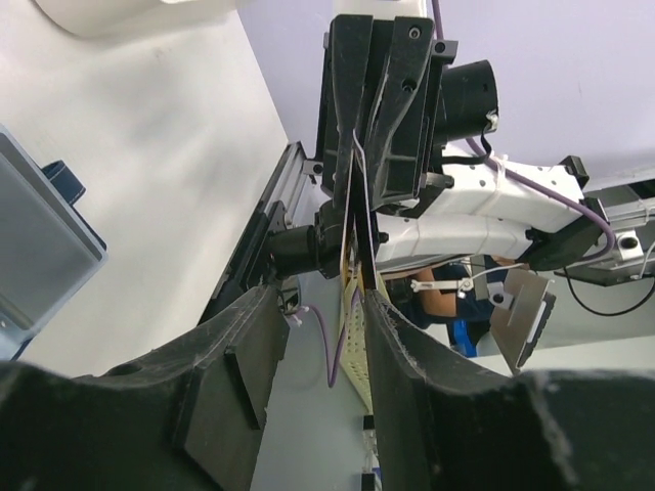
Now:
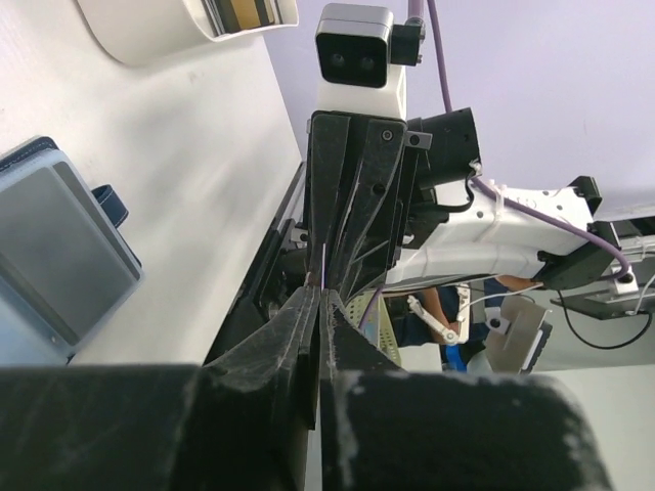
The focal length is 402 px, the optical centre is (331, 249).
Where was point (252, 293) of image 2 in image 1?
[238, 276]
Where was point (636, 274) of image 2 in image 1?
[640, 238]
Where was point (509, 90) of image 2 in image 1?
[498, 55]
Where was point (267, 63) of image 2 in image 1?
[245, 42]
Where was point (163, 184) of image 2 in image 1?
[128, 163]
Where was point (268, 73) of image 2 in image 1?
[246, 51]
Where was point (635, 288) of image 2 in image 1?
[639, 253]
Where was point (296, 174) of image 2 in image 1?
[282, 156]
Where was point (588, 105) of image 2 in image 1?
[583, 66]
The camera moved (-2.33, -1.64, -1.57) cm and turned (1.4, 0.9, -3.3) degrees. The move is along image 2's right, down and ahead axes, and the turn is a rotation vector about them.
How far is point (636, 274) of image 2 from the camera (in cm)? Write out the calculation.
In image 1: (640, 238)
Lens distortion: small
Without the rotation = (640, 238) rotated by (-1.4, -0.9, 3.3) degrees = (630, 265)
Shift in y = 265 - 274 = -9 px, too small to triangulate
Estimated depth ≈ 76.6 cm
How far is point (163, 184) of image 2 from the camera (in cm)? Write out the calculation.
In image 1: (128, 163)
Lens distortion: small
Without the rotation = (128, 163) rotated by (-1.4, -0.9, 3.3) degrees = (126, 161)
Shift in x = 126 - 163 = -37 px
Pixels from centre = 126 - 331 = -205 px
Depth = (focal length * move right - pixels from centre * move ahead) / shift = (402 * (-2.33) - (-205) * (-1.57)) / (-37) = (-936.66 - 321.85) / (-37) = -1258.51 / (-37) = 34.0 cm
